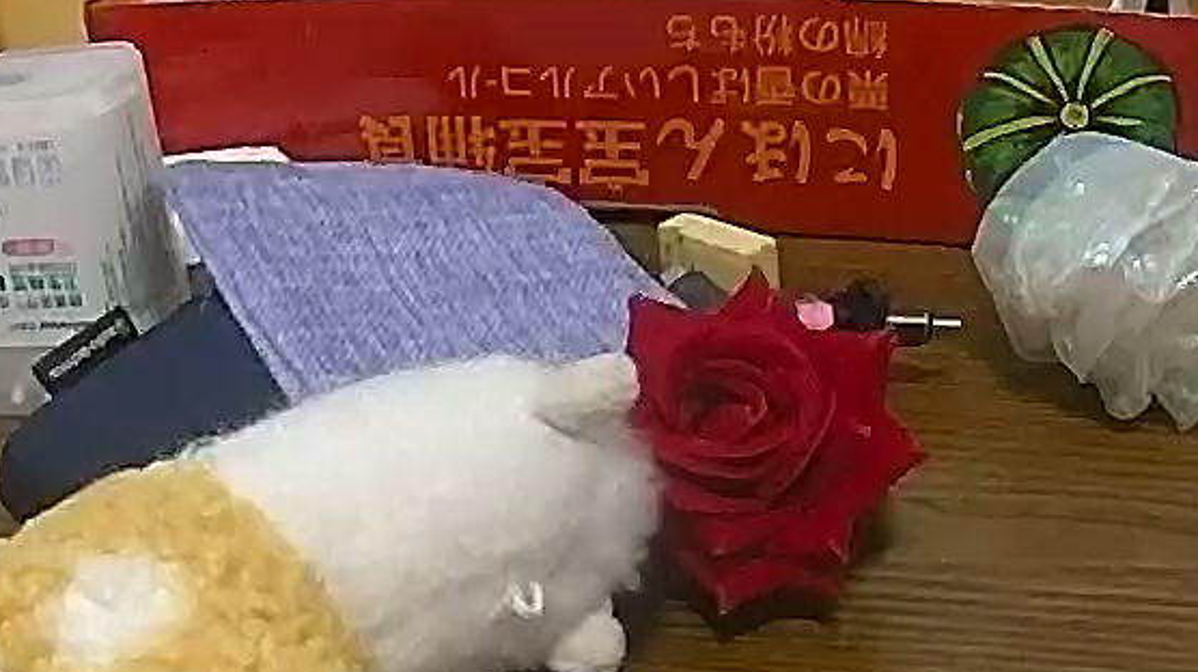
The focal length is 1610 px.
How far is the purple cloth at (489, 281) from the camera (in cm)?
35.7
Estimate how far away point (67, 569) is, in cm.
21.8
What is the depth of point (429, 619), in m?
0.236
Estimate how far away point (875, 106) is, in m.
0.408
